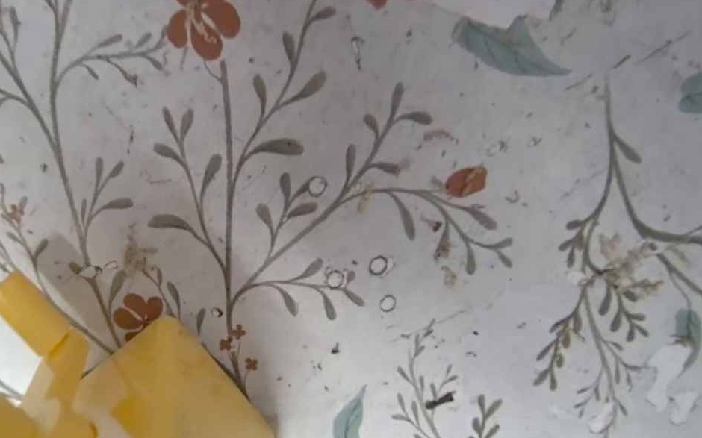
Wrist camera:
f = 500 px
- What depth would a depth sensor at the camera report for pixel (700, 227)?
- 188 millimetres
- What depth would a depth sensor at the camera report for pixel (316, 156)?
- 143 millimetres
- What depth would a depth sensor at the camera report for pixel (131, 304)?
- 134 millimetres
- What depth would a depth sensor at the camera report for pixel (263, 248)?
- 144 millimetres
- What depth would a depth sensor at the camera report for pixel (400, 307)?
- 163 millimetres
- What depth would a depth sensor at the camera report for pixel (322, 277)?
- 152 millimetres
